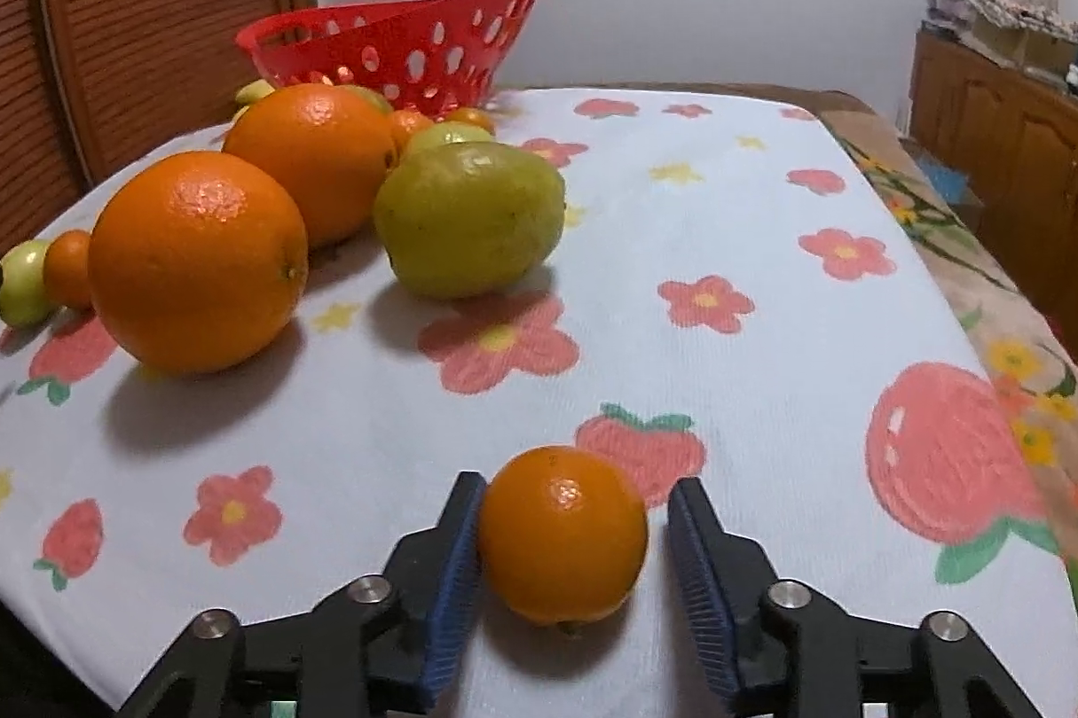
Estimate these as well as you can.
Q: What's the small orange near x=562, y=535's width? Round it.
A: 3 cm
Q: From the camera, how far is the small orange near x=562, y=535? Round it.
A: 9 cm
